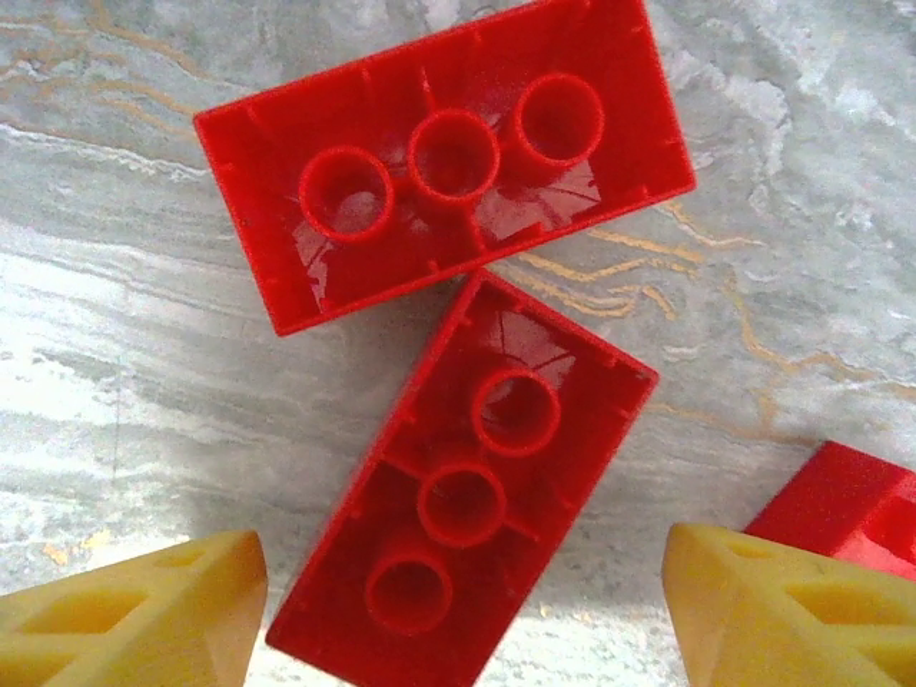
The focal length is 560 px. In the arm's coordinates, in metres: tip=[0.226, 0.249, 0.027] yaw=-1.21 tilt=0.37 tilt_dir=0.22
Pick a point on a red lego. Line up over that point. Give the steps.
Red lego: at (402, 550)
Going straight down, the gripper lands at: (466, 555)
Error right in the picture ≈ -0.010 m
Error up in the picture ≈ 0.006 m
Picture right, in the arm's axes = (cos(yaw), sin(yaw)) = (cos(-1.21), sin(-1.21)) = (0.353, -0.936)
Picture up, in the arm's axes = (-sin(yaw), cos(yaw)) = (0.936, 0.353)
Move = error right × picture right + error up × picture up = -0.010 × (0.353, -0.936) + 0.006 × (0.936, 0.353) = (0.002, 0.011) m
Target = tip + move = (0.226, 0.249) + (0.002, 0.011) = (0.228, 0.260) m
Length of the move = √(0.002² + 0.011²) = 0.011 m
Lined up before the move (within 0.02 m)? 0.011 < 0.02, so yes
